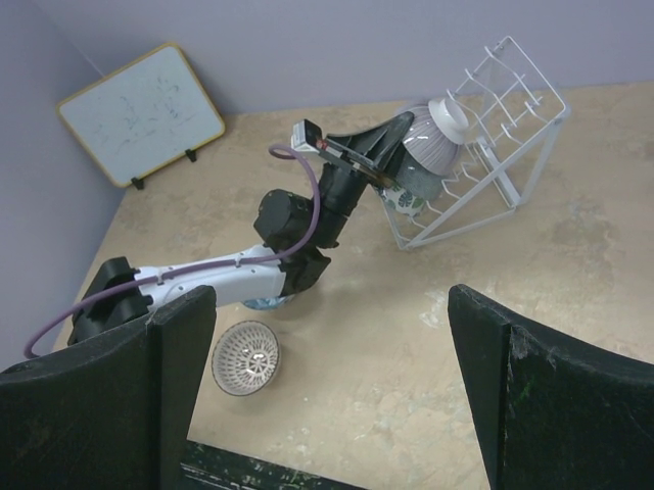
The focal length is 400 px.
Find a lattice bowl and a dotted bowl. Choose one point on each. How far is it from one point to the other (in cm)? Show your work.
Lattice bowl: at (244, 356), depth ~ 64.0 cm
Dotted bowl: at (409, 199), depth ~ 59.0 cm
Difference across the image ~ 35.2 cm
Depth difference = 64.0 - 59.0 = 5.0 cm
Straight-line distance = sqrt(difference across the image**2 + depth difference**2) = sqrt(35.2**2 + 5.0**2) = 35.6 cm
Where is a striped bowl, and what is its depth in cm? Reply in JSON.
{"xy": [429, 143], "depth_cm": 51.0}
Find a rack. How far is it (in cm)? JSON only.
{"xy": [511, 123], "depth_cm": 71.9}
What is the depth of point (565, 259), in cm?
58.9
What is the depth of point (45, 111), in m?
0.83
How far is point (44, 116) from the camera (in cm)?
82.6
